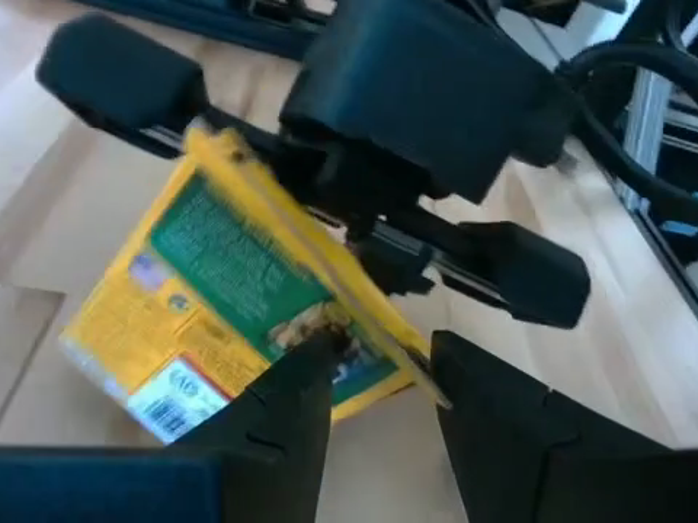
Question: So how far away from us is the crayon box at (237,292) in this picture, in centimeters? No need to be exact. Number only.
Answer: 11

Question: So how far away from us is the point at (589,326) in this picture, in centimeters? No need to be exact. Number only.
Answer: 27

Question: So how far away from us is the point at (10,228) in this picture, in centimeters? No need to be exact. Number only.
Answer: 20

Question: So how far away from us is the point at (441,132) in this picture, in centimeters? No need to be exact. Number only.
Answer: 10

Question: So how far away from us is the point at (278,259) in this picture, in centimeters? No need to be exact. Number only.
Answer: 11

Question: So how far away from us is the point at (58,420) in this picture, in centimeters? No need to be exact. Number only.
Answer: 16

